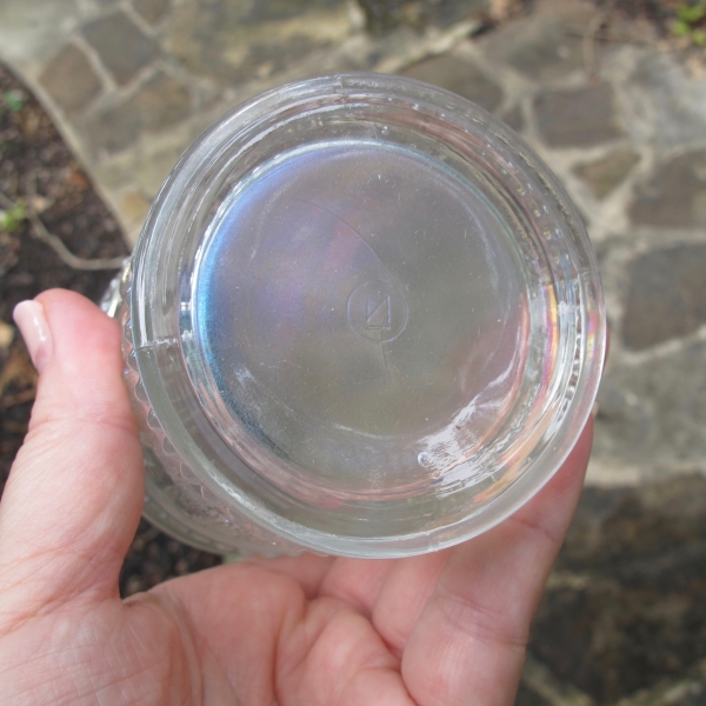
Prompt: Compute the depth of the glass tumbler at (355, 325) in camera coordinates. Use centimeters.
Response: Around 16.3 centimeters.

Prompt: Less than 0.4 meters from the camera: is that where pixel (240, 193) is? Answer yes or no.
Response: Yes.

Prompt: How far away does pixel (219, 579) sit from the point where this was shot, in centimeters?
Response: Around 17.0 centimeters.

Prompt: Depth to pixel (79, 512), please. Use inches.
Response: Around 5.9 inches.

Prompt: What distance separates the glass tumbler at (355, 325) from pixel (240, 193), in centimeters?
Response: Around 2.8 centimeters.

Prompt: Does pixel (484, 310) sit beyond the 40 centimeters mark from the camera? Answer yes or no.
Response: No.

